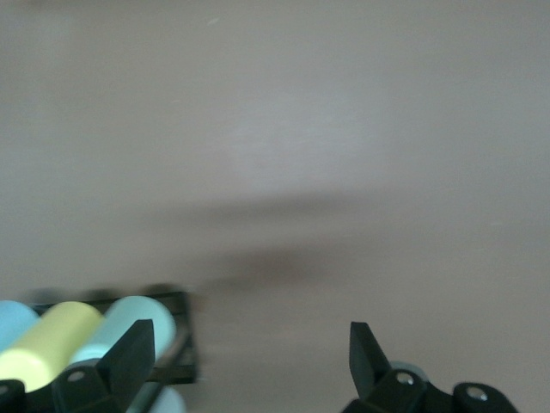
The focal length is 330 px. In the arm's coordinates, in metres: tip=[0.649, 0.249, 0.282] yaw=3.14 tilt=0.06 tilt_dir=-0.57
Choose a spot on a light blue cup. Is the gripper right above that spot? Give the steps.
Light blue cup: pixel (131, 309)
Where the gripper would land: (277, 234)
Gap right in the image ≈ -0.158 m
Gap up in the image ≈ -0.066 m
Image right, in the arm's axes = (cos(yaw), sin(yaw)) = (cos(3.14), sin(3.14)) = (-1.000, 0.002)
Image up, in the arm's axes = (-sin(yaw), cos(yaw)) = (-0.002, -1.000)
Move = gap right * image right + gap up * image up = -0.158 * (-1.000, 0.002) + (-0.066) * (-0.002, -1.000) = (0.158, 0.066) m
New position = tip + move = (0.649, 0.249) + (0.158, 0.066) = (0.807, 0.315) m
Length of the move = sqrt(0.158^2 + 0.066^2) = 0.171 m
Lined up (within 0.02 m)? 0.171 >= 0.02, so no
